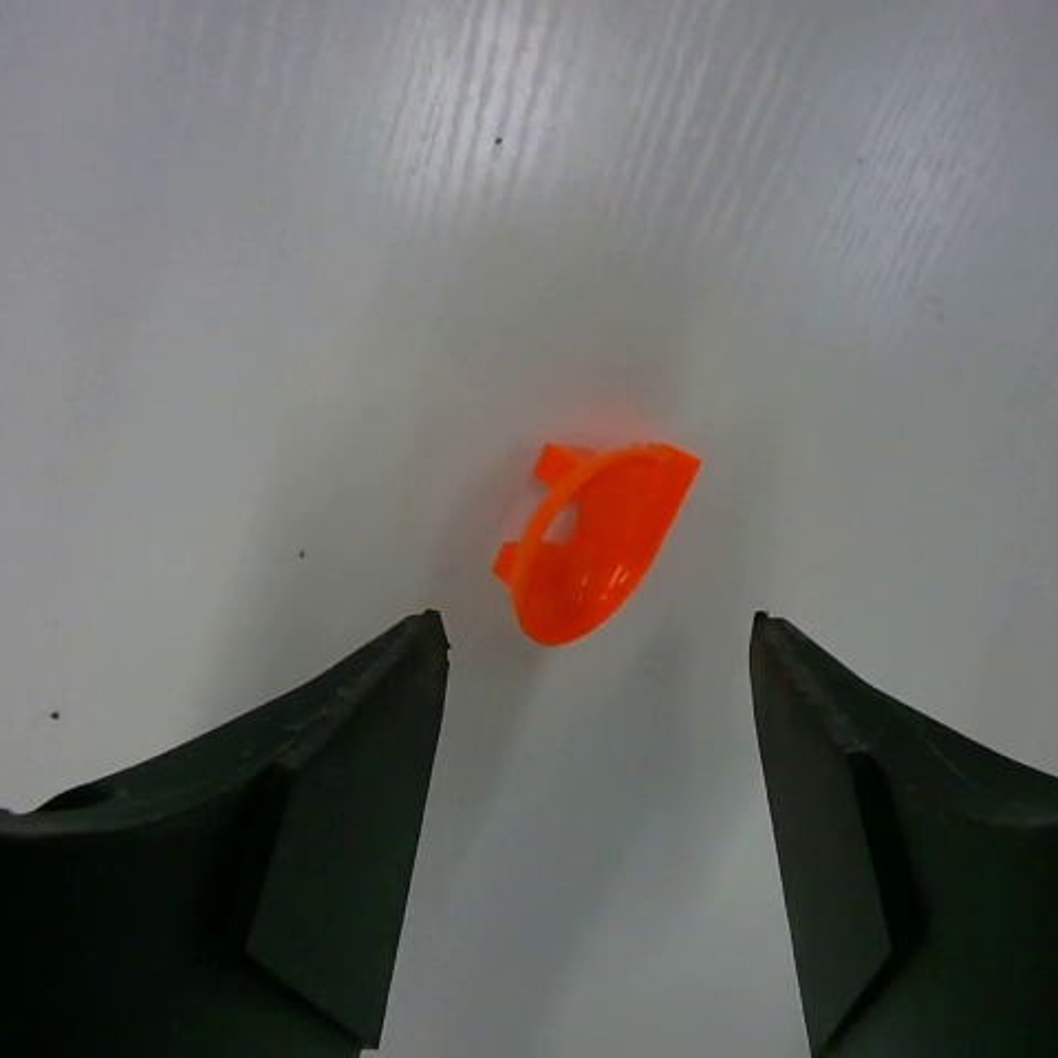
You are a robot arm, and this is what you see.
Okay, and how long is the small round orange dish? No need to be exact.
Approx. 5 cm
